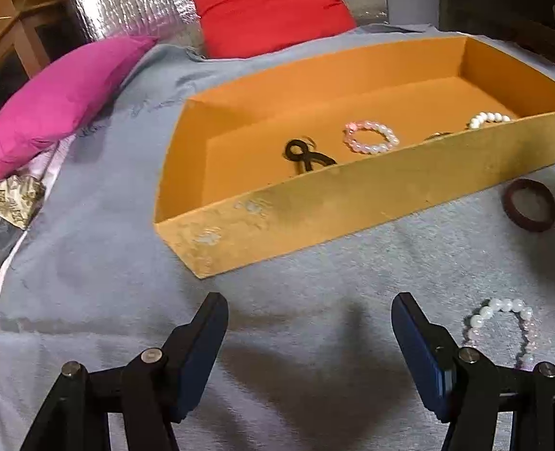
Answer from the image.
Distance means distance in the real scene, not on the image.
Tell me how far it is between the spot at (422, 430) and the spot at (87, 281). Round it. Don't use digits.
thirty centimetres
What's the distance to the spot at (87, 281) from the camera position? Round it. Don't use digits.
twenty-five centimetres
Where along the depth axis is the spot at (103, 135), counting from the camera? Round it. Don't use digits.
forty-six centimetres
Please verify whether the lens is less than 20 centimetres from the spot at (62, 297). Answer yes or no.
no
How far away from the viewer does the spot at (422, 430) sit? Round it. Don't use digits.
eleven centimetres
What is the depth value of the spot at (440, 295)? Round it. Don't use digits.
fifteen centimetres
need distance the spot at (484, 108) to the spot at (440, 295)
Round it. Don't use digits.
twenty-four centimetres
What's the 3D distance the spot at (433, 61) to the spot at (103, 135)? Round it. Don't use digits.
fifty-four centimetres
